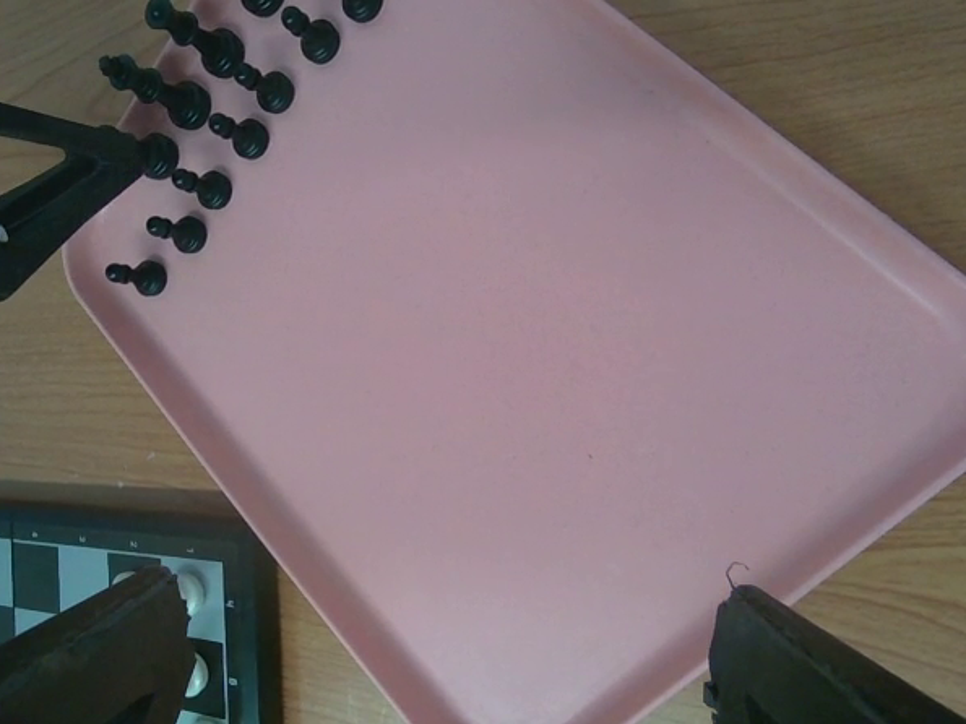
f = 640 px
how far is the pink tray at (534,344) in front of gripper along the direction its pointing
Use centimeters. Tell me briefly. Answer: Looks like 13.2 cm.
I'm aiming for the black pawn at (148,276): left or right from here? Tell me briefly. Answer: Hmm, left.
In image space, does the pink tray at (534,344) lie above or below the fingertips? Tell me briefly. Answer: The pink tray at (534,344) appears above the fingertips in the 2D image.
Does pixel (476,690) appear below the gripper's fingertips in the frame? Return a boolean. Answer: True.
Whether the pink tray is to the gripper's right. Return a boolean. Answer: True
